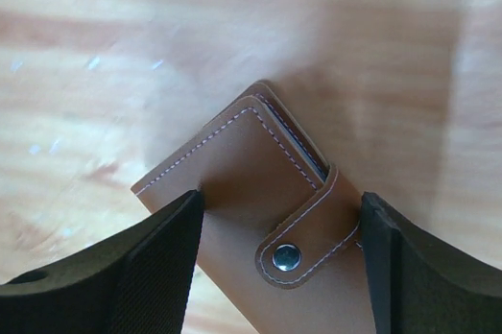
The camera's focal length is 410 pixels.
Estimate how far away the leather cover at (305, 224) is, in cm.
15.7
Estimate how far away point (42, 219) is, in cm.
21.1
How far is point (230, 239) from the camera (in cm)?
15.1
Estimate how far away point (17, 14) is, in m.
0.172
